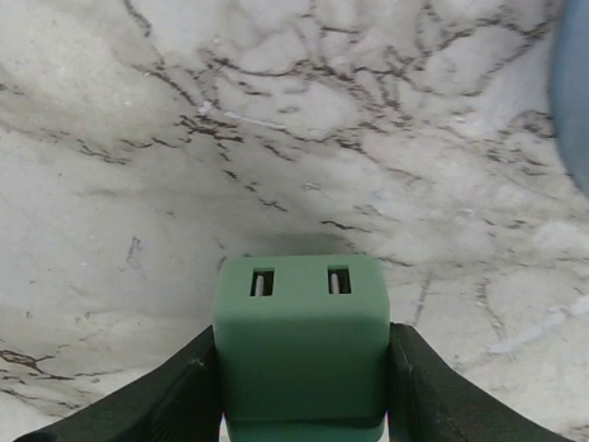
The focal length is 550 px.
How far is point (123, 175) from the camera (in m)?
0.134
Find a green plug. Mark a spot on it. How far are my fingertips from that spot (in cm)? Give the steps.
Where the fingertips would meet: pixel (307, 336), depth ≈ 14.9 cm
Green plug: pixel (300, 305), depth ≈ 12.1 cm
Ahead = object depth − fingertip depth = 12.1 − 14.9 = -2.8 cm
Right of the fingertips ≈ 0.0 cm
Down from the fingertips ≈ -1.0 cm
Straight-line distance = √(ahead² + right² + down²) = √((-2.8)² + 0.0² + (-1.0)²) = 3.0 cm
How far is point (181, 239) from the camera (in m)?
0.145
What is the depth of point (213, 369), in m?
0.123
